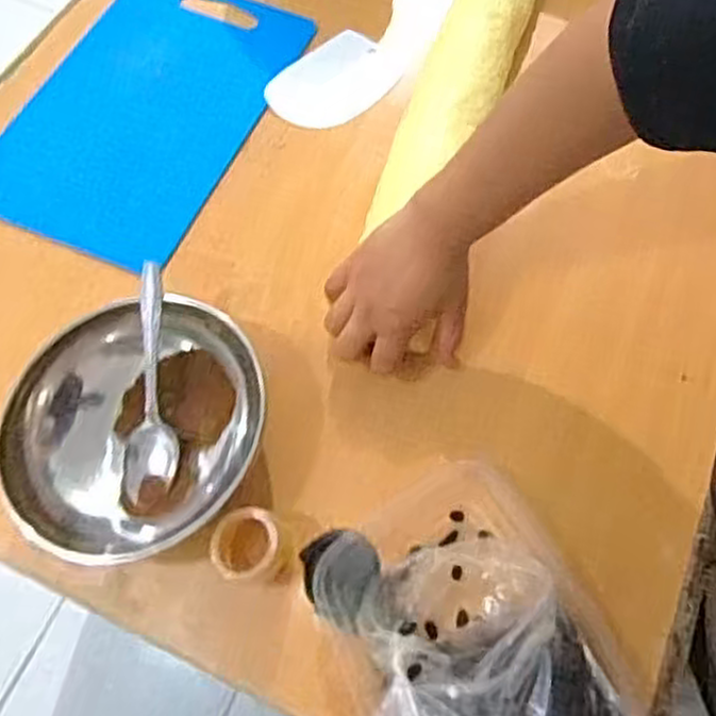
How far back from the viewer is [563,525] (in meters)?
0.560

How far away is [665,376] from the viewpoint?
590mm

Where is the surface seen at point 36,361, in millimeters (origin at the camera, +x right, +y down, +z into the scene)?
(-206, -6, 562)

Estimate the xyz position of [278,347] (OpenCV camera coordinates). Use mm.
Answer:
(-59, -14, 644)

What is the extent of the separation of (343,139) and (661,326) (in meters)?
0.323

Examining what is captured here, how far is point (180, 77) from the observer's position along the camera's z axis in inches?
29.09

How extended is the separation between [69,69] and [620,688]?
692 mm

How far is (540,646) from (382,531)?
13.5 centimetres

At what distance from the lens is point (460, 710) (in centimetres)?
49.0

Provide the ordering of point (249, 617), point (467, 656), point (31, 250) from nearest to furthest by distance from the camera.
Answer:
point (467, 656) → point (249, 617) → point (31, 250)

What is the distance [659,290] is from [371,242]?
247 millimetres

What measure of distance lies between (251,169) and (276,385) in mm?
194

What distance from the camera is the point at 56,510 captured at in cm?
55.6

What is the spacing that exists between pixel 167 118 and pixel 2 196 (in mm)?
151

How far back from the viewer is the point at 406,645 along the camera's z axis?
51.4 cm

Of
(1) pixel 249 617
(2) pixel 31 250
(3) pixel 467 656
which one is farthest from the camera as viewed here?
(2) pixel 31 250

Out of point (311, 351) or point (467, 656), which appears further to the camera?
point (311, 351)

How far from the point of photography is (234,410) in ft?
1.958

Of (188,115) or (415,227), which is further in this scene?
(188,115)

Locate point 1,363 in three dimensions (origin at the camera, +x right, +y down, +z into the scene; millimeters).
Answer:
(-261, -5, 645)

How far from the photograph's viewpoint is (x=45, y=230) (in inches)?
27.37

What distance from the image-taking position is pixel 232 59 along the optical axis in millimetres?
733

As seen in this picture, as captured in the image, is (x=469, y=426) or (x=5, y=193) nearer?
(x=469, y=426)
